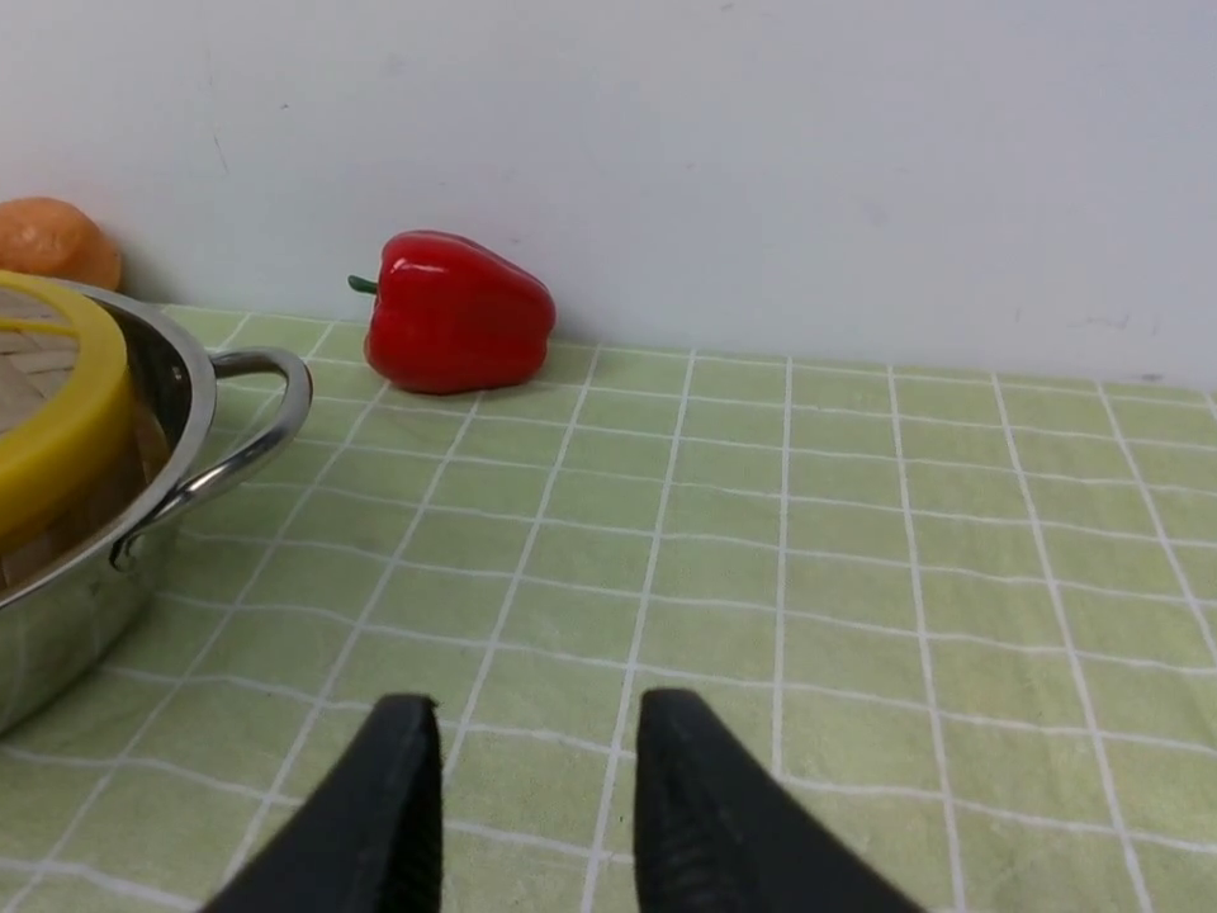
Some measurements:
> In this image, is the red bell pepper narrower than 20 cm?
Yep
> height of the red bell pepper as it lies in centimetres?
7.0 cm
